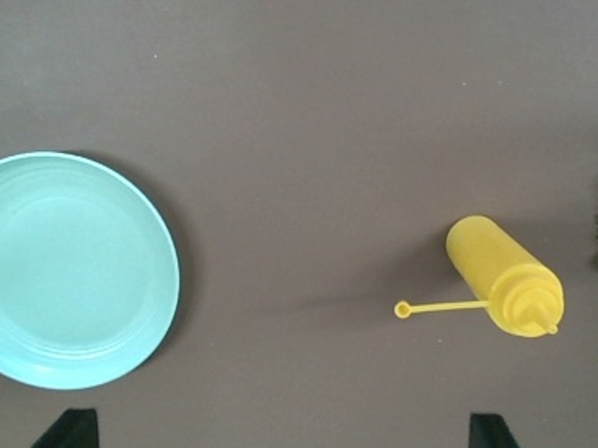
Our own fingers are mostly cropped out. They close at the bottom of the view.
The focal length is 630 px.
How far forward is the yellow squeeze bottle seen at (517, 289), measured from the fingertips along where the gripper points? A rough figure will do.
22cm

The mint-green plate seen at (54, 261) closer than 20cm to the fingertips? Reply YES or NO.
NO

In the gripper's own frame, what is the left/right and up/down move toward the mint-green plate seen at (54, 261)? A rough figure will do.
left: 22cm; down: 3cm

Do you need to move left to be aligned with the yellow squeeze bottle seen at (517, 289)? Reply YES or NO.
NO

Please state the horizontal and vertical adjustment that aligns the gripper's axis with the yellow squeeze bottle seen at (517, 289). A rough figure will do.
right: 13cm; down: 2cm

